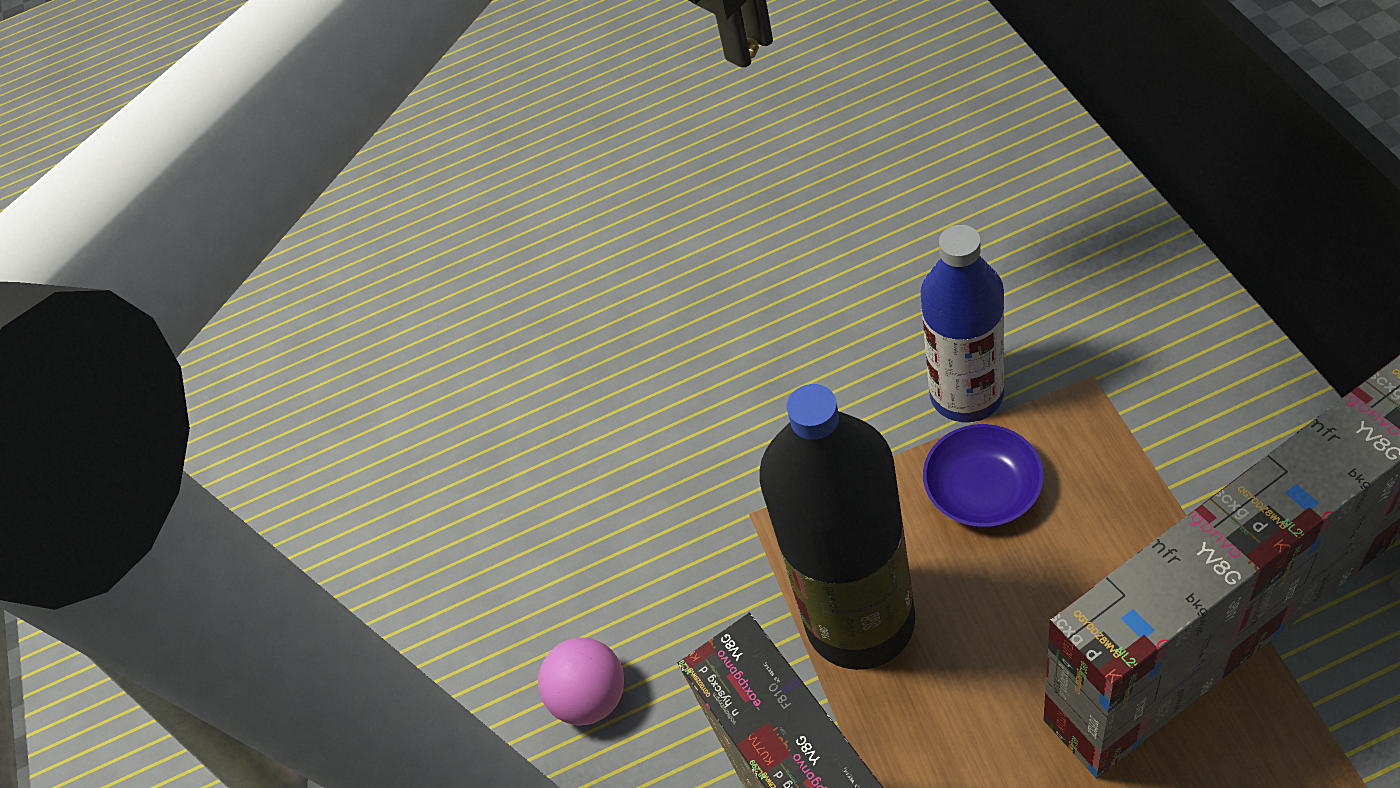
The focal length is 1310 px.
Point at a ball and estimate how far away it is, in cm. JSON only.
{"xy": [581, 681], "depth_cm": 98.7}
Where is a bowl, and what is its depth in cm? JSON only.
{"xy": [983, 475], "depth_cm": 108.3}
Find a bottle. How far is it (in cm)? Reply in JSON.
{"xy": [840, 531], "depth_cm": 82.8}
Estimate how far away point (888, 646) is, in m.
0.993
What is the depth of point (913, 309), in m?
1.195
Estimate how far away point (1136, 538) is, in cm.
103.2
